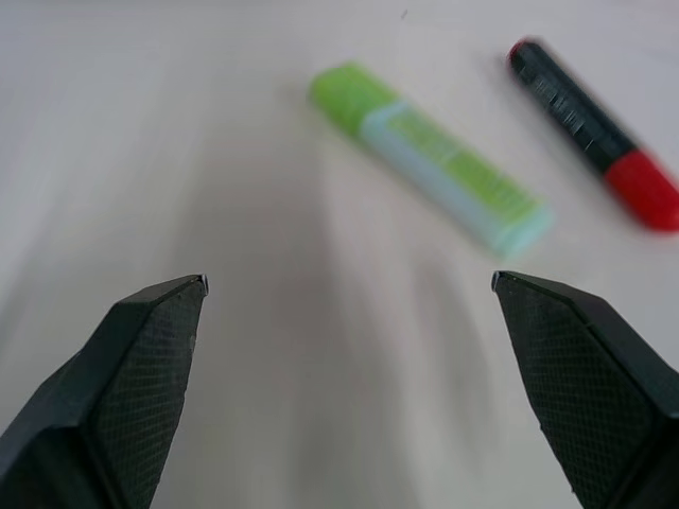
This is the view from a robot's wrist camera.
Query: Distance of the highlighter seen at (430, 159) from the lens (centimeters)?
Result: 16.3cm
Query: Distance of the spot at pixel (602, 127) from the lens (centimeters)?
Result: 17.9cm
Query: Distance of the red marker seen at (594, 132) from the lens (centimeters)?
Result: 18.0cm
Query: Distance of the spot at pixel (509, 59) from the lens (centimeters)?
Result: 22.0cm
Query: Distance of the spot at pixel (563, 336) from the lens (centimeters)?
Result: 7.4cm
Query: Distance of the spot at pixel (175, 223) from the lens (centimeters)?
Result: 15.0cm
